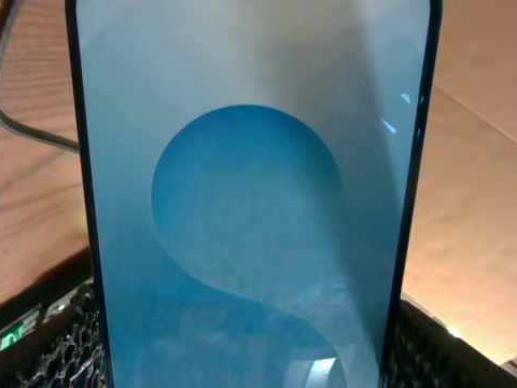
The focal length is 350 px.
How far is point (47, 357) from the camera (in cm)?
7.4
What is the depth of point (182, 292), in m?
0.086
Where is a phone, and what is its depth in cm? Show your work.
Pixel: (251, 98)
Edges: (85, 193), (414, 193)
Size in the image = 414 - 85 = 329 px
Physical size ≈ 7.6 cm
Depth = focal length · physical size / size in the image = 350 · 7.6 / 329 = 8.1 cm
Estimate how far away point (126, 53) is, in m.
0.072
